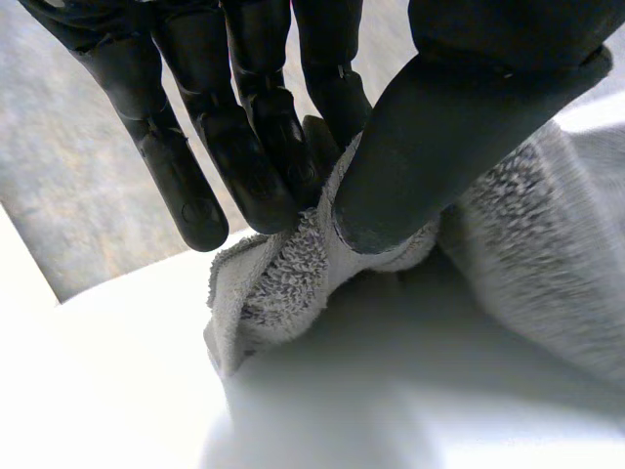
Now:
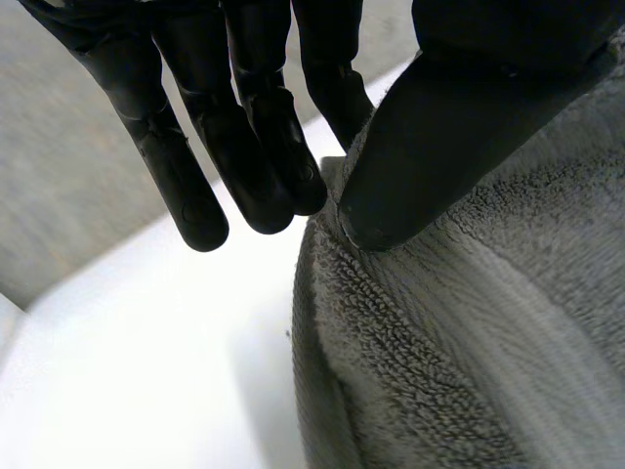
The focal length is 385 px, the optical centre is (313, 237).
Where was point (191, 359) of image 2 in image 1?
[203, 393]
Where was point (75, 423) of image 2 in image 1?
[46, 439]
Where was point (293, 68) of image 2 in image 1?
hidden
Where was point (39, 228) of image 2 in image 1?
[101, 223]
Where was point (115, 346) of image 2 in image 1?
[126, 357]
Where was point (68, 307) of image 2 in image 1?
[100, 307]
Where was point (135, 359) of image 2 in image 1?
[140, 377]
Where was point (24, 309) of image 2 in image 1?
[62, 302]
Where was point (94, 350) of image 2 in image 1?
[103, 356]
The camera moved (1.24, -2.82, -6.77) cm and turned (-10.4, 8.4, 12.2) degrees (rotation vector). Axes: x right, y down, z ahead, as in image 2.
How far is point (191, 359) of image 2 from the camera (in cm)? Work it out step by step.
In image 1: (203, 393)
Lens distortion: small
Without the rotation = (203, 393) rotated by (10.4, -8.4, -12.2) degrees = (177, 347)
Shift in x = 177 − 191 = -14 px
Pixels from centre = 177 − 313 = -136 px
Depth = (focal length × move right − pixels from centre × move ahead) ÷ shift = (385 × 1.24 − (-136) × (-6.77)) ÷ (-14) = (477.4 − 920.72) ÷ (-14) = -443.32 ÷ (-14) = 31.7 cm
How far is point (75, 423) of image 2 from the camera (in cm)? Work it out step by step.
In image 1: (46, 439)
Lens distortion: small
Without the rotation = (46, 439) rotated by (10.4, -8.4, -12.2) degrees = (28, 430)
Shift in x = 28 − 75 = -47 px
Pixels from centre = 28 − 313 = -285 px
Depth = (focal length × move right − pixels from centre × move ahead) ÷ shift = (385 × 1.24 − (-285) × (-6.77)) ÷ (-47) = (477.4 − 1929.45) ÷ (-47) = -1452.05 ÷ (-47) = 30.9 cm
